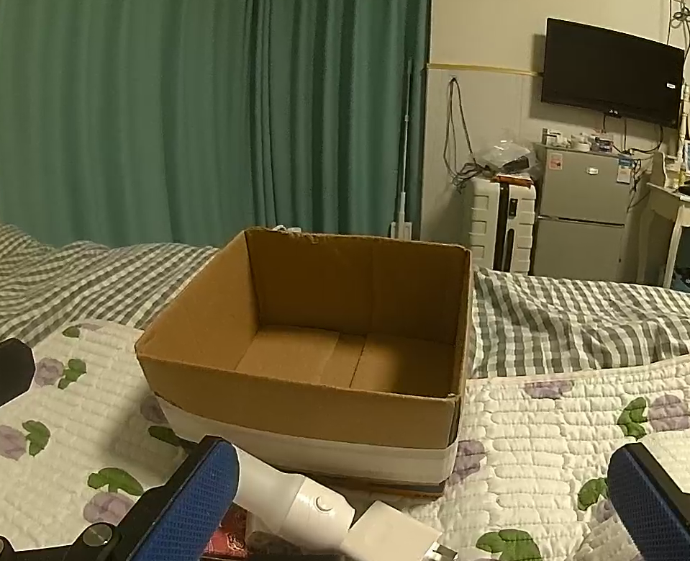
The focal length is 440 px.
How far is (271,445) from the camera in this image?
0.28 metres

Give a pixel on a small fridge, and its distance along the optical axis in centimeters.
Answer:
(578,222), 167.6 centimeters

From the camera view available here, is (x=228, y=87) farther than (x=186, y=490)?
Yes

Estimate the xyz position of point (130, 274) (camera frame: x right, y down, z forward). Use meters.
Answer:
(-0.316, -0.014, 0.598)

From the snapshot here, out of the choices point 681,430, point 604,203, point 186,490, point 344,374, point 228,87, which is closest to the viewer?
point 186,490

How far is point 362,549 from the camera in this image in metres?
0.23

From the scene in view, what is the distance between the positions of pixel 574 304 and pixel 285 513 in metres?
0.45

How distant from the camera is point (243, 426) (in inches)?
10.95

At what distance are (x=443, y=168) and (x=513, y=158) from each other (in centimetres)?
51.4

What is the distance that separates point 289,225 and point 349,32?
110.4 cm

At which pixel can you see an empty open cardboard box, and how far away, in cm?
(311,399), 25.1 cm

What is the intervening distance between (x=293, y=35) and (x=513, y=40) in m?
1.13

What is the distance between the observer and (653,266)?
1.78 meters

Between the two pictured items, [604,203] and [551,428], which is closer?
[551,428]

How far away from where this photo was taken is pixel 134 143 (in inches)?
55.67

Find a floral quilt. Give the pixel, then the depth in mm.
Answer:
[606, 550], 182 mm

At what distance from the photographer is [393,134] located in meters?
2.19

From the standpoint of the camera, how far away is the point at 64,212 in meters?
1.18

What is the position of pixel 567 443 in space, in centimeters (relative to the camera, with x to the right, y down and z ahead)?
(17.6, 13.1, 30.8)

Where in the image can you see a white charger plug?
(394, 550)

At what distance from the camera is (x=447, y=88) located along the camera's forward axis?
6.598ft
